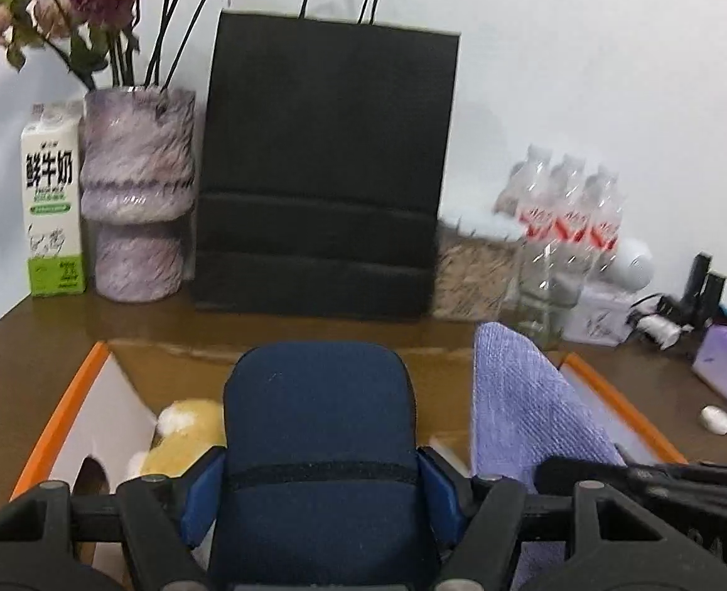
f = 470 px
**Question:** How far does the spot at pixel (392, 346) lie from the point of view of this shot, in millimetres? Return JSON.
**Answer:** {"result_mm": 476}

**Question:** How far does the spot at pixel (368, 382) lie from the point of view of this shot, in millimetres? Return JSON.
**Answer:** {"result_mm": 153}

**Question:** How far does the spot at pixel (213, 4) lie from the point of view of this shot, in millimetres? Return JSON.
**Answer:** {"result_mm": 475}

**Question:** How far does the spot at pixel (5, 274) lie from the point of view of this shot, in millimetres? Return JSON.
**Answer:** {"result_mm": 552}

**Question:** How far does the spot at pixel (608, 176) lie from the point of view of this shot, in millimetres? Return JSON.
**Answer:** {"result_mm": 602}

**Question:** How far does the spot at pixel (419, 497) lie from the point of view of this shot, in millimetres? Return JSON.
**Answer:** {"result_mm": 124}

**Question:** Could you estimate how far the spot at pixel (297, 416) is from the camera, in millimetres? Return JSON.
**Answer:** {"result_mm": 140}

